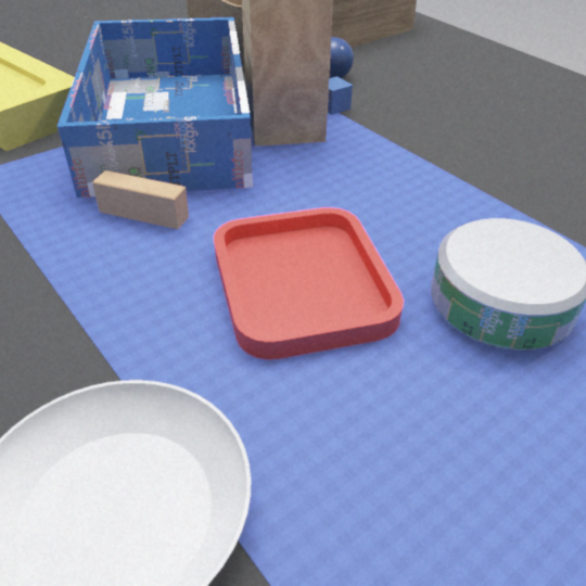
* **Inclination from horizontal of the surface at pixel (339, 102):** 90°
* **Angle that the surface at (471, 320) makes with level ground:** 90°
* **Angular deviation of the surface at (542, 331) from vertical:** 0°
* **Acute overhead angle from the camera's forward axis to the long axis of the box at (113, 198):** 71°
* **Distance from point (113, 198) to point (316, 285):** 15.8 cm
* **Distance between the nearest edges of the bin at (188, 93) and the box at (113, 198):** 0.7 cm
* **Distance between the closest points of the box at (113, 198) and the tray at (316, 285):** 3.4 cm
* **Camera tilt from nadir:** 48°
